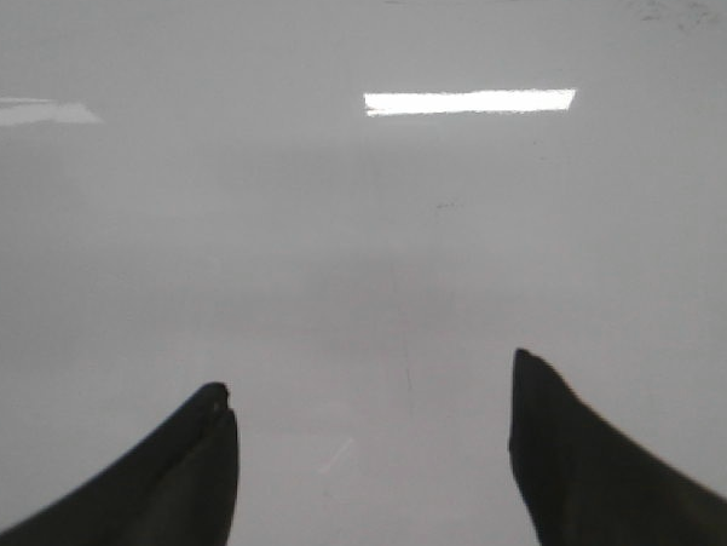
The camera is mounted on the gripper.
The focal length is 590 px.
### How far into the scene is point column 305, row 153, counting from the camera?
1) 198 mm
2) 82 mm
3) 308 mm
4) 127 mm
3)

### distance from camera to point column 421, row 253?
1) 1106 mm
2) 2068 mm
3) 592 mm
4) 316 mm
4)

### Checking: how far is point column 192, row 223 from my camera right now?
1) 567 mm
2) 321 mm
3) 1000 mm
2)

